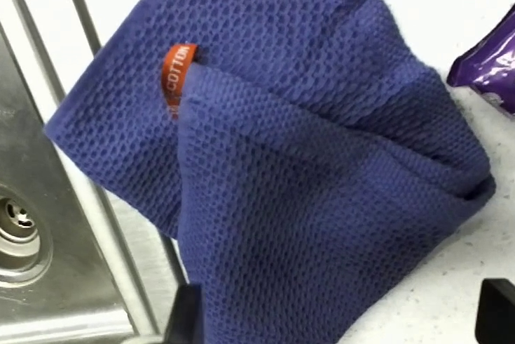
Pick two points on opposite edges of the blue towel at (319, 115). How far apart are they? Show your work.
Physical size ≈ 16.2 cm
Edge pixels: (163, 231), (408, 49)
Size in pixels = sqrt((408 - 163)^2 + (231 - 49)^2) = 305 px
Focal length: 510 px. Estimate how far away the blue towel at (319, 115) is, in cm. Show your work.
Depth = focal length * physical size / size in pixels = 510 * 16.2 / 305 = 27.1 cm
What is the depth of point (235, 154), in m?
0.24
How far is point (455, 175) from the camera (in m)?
0.24
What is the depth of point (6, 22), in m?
0.27
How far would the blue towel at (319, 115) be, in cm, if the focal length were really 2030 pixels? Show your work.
Depth = focal length * physical size / size in pixels = 2030 * 16.2 / 305 = 107.8 cm
